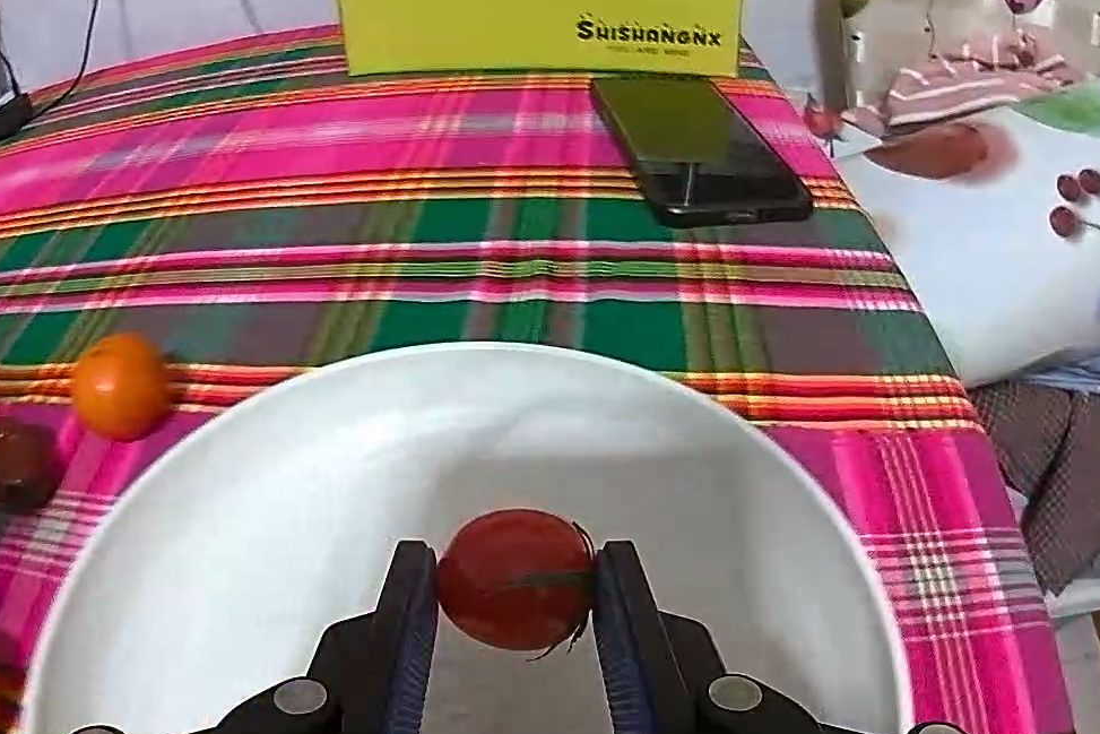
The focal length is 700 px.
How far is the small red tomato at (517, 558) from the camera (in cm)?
12.3
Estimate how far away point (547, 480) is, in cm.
18.5
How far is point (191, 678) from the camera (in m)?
0.15
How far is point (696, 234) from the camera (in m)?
0.28
